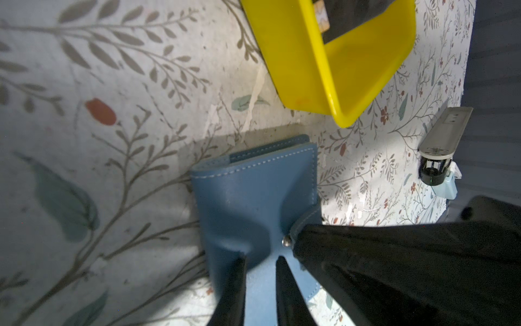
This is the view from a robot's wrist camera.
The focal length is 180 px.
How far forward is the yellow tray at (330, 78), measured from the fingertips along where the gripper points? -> Approximately 0.6 in.
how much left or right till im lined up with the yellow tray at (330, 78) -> 1.1 in right.
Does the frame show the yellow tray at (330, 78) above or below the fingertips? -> Above.
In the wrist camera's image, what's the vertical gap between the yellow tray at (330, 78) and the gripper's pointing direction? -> 3.3 in up.
